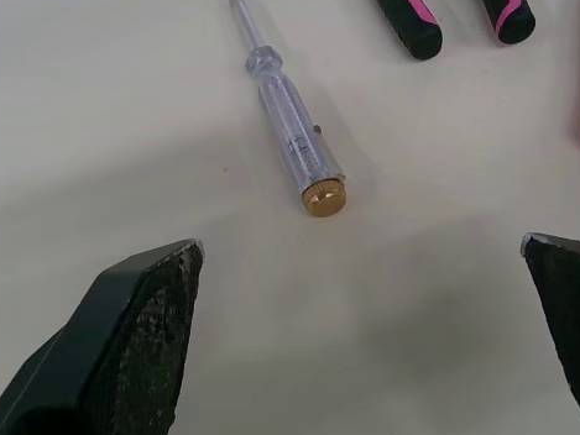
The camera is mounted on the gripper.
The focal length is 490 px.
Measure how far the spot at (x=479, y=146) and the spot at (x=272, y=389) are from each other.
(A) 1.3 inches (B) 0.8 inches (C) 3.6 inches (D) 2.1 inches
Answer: (C) 3.6 inches
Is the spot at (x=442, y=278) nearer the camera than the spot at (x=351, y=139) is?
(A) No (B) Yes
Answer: (B) Yes
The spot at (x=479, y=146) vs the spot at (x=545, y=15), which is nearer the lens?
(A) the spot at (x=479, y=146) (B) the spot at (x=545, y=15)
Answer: (A) the spot at (x=479, y=146)
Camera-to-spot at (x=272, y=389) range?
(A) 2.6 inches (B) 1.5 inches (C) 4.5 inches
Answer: (C) 4.5 inches
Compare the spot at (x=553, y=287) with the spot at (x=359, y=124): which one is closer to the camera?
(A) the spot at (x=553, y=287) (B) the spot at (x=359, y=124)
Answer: (A) the spot at (x=553, y=287)
